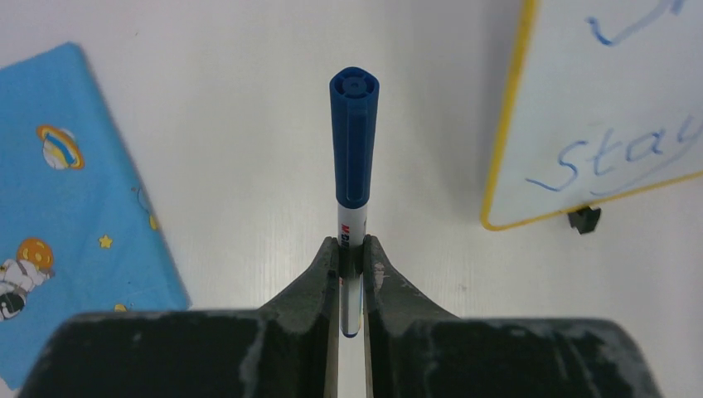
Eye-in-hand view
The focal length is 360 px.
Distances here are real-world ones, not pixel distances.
[INFO] range point (x=5, y=293) to point (x=156, y=44): 11 inches
[INFO] point (x=306, y=192) distance to camera: 14 inches
[INFO] point (x=289, y=245) camera range: 14 inches
[INFO] closest between point (x=540, y=309) and point (x=678, y=157): point (x=678, y=157)
[INFO] straight-line distance point (x=306, y=192) to point (x=24, y=196): 10 inches
[INFO] camera range to point (x=156, y=44): 14 inches
[INFO] est. distance point (x=289, y=245) to point (x=678, y=157): 13 inches
[INFO] point (x=5, y=293) camera distance: 13 inches
